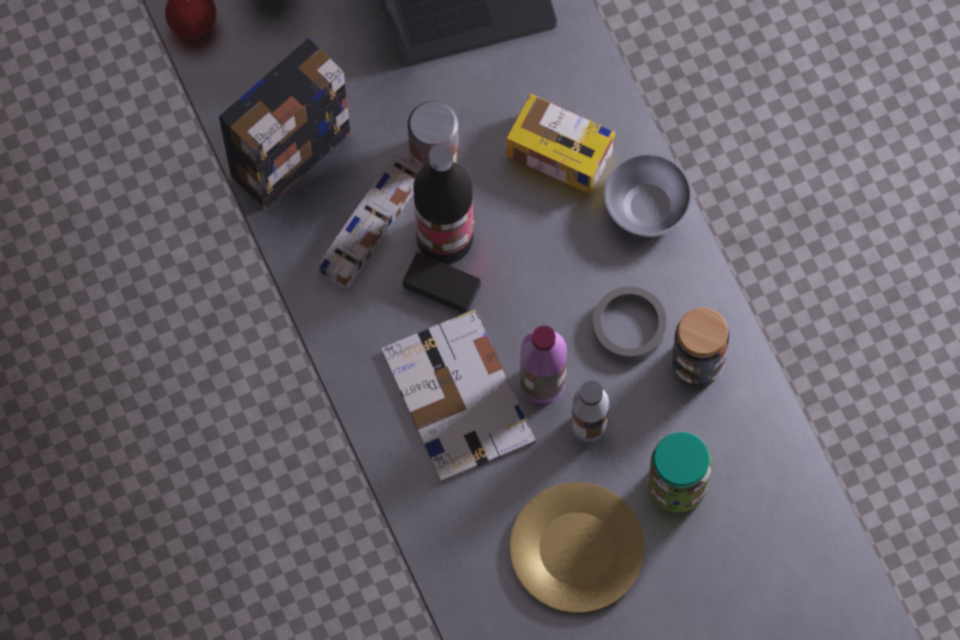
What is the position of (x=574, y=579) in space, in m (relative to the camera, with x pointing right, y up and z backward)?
(0.122, -0.334, -4.635)

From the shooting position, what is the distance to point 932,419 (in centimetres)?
560.0

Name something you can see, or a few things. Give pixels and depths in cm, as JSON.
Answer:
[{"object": "jar", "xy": [700, 346], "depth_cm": 461.1}, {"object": "can", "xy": [431, 131], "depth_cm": 470.7}]

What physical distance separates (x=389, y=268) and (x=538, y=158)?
246mm

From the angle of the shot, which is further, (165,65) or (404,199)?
(165,65)

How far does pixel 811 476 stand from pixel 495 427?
416mm

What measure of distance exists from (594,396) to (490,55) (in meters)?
0.564

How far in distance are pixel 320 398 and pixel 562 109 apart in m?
0.998

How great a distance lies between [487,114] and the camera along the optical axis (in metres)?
4.846

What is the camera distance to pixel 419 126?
4.710 m

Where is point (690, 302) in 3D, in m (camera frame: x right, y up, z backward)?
(0.278, 0.023, -4.758)

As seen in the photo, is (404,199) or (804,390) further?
(804,390)

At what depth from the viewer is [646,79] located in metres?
5.785

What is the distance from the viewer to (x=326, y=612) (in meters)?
5.508

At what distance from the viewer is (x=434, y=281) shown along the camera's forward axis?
4743 millimetres

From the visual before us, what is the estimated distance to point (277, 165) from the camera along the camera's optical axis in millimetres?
4711

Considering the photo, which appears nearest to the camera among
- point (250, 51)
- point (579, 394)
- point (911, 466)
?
point (579, 394)

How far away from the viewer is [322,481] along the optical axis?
557.5cm
